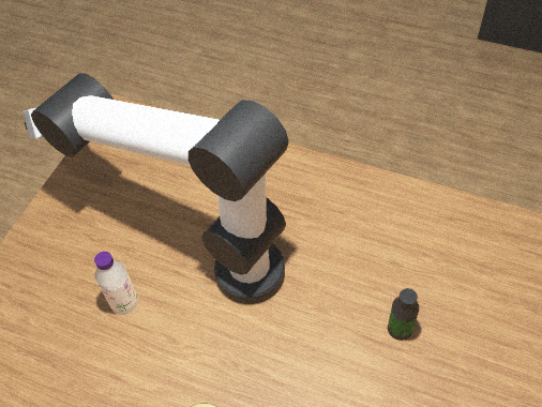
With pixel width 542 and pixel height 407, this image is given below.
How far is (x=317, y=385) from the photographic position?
1146 millimetres

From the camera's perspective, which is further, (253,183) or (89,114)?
(89,114)

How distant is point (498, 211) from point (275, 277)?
1.567ft

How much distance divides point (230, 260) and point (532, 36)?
182.4 cm

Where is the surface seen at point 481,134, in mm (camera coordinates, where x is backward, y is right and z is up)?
(-2288, 722, 237)

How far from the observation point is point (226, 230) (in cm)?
110.6

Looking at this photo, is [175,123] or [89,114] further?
[89,114]

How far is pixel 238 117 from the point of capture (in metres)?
0.94

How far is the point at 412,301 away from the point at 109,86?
69.43 inches

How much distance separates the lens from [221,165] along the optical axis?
0.92 metres

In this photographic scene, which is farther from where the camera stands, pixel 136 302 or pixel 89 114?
pixel 136 302

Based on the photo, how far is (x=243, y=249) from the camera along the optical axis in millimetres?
1101

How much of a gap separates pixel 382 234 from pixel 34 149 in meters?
1.50

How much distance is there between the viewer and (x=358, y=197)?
4.519 ft

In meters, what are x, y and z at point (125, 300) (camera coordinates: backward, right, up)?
(-1.208, -0.265, -0.177)

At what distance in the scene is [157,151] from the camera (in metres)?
1.03

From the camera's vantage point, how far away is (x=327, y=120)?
2362mm
